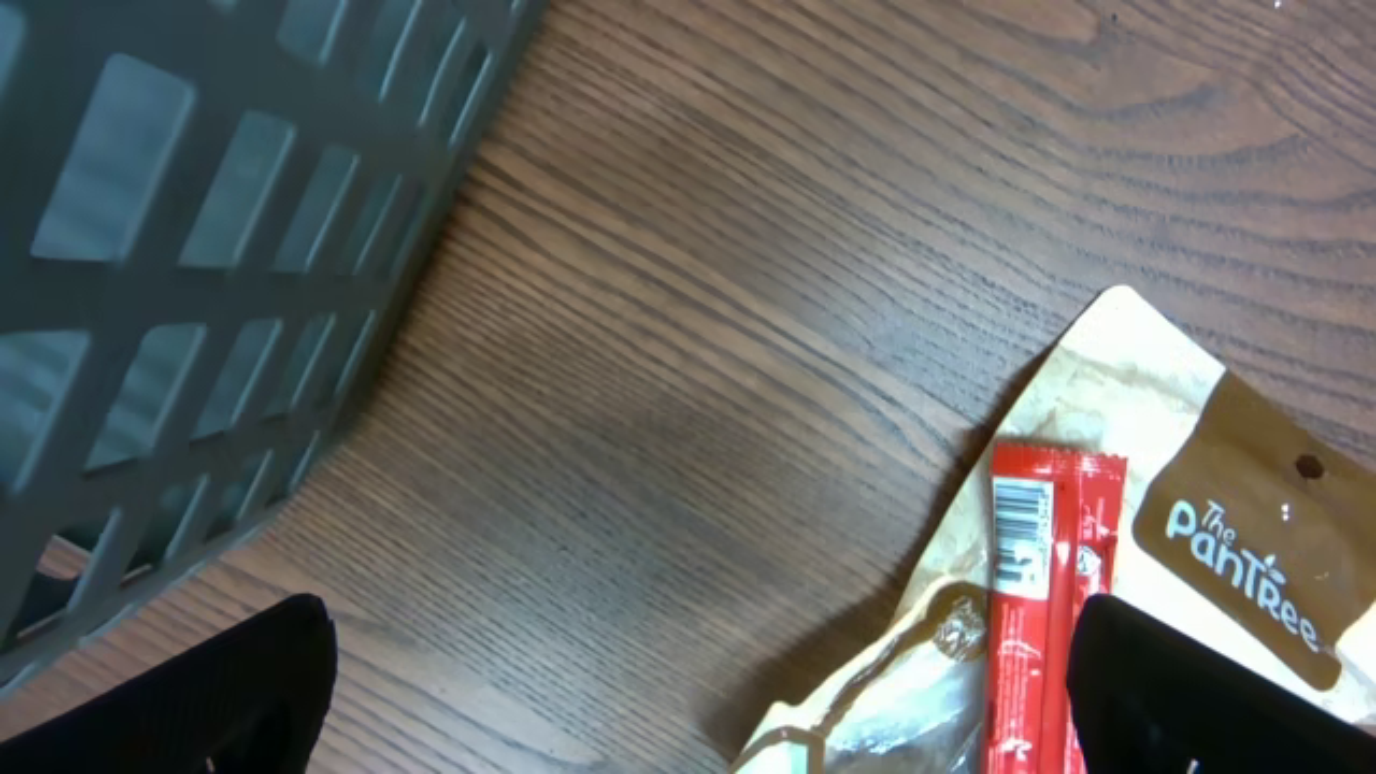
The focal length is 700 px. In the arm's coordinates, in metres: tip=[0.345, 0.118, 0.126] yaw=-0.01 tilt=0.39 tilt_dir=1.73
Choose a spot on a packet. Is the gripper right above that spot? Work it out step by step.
Packet: at (1243, 560)
Where the gripper would land: (716, 465)
Gap right in the image ~ 0.151 m
Gap up in the image ~ -0.019 m
Image right, in the arm's axes = (cos(yaw), sin(yaw)) = (cos(-0.01), sin(-0.01)) = (1.000, -0.010)
Image up, in the arm's axes = (-sin(yaw), cos(yaw)) = (0.010, 1.000)
Move = gap right * image right + gap up * image up = 0.151 * (1.000, -0.010) + (-0.019) * (0.010, 1.000) = (0.151, -0.021) m
New position = tip + move = (0.345, 0.118) + (0.151, -0.021) = (0.496, 0.097) m
Distance to move = sqrt(0.151**2 + (-0.021)**2) = 0.152 m
Lined up (within 0.02 m)? 0.152 >= 0.02, so no
